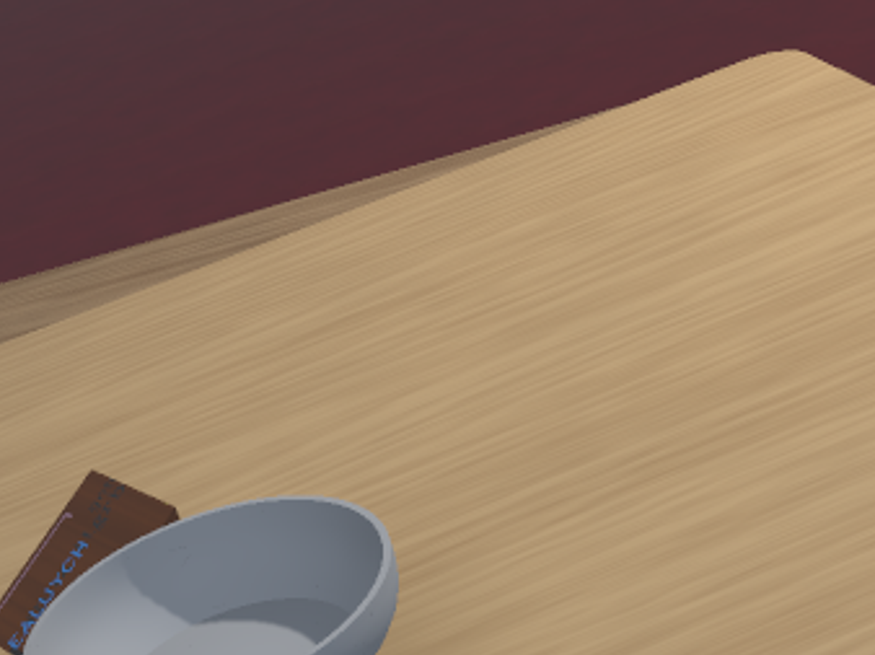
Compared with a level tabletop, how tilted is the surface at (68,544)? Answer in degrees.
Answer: 27
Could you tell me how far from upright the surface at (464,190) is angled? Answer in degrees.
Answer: 90
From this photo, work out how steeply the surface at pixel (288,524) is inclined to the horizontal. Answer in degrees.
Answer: 79
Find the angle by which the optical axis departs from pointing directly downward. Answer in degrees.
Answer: 67
